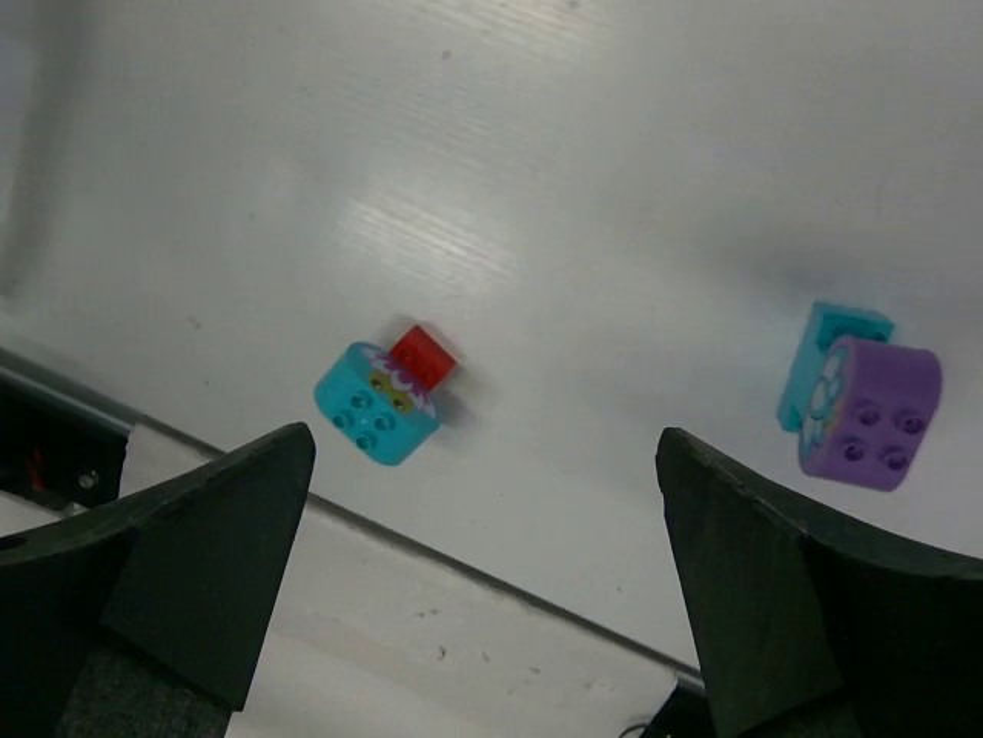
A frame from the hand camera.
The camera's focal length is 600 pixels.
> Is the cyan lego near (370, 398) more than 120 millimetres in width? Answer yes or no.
No.
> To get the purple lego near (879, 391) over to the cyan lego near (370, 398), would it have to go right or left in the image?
Left.
